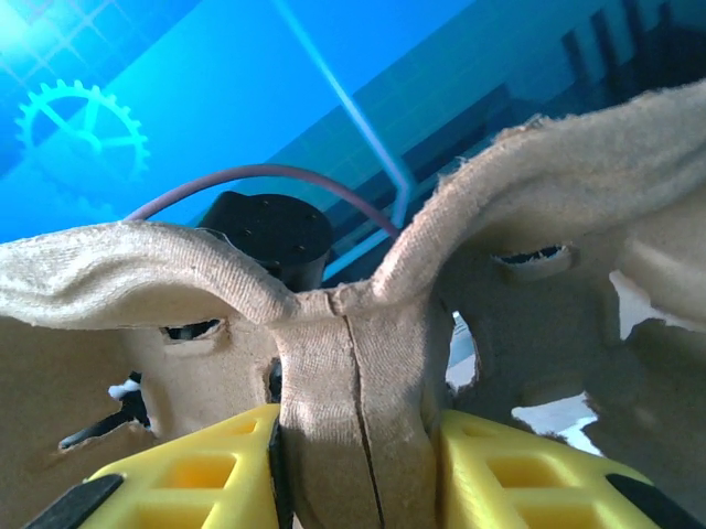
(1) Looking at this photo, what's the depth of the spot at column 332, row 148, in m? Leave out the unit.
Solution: 0.61
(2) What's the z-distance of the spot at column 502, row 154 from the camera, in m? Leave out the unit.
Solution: 0.07
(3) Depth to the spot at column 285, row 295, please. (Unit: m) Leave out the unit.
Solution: 0.08
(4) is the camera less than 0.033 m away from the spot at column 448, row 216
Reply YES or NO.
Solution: NO
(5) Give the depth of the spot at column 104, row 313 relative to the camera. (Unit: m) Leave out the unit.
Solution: 0.09
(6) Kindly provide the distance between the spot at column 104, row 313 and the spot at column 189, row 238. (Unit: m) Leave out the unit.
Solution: 0.03
